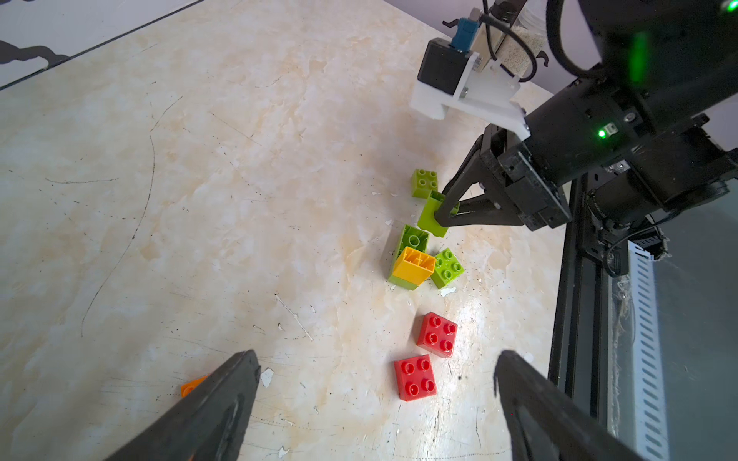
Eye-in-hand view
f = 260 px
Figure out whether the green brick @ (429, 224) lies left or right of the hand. right
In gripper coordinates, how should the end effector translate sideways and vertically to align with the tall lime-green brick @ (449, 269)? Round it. right by 9 centimetres / down by 9 centimetres
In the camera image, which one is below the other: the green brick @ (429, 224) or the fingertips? the fingertips
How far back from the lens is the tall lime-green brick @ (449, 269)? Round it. approx. 30 centimetres
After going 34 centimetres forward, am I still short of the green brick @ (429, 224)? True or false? false
